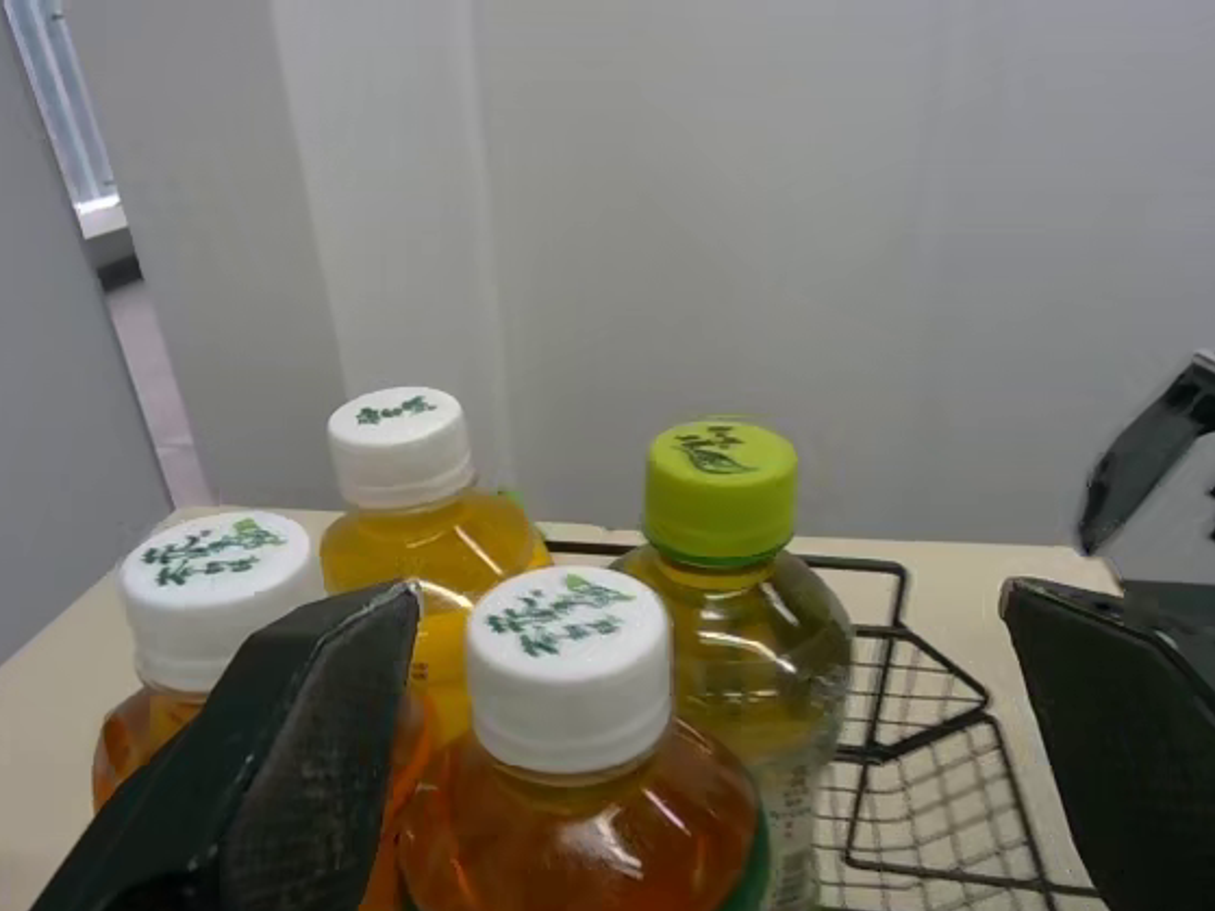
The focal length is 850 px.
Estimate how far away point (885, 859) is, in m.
0.38
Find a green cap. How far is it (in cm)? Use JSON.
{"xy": [720, 477], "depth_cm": 16.3}
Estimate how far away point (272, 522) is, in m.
0.15
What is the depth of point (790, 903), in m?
0.22
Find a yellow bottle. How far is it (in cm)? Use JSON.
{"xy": [422, 522], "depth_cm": 18.8}
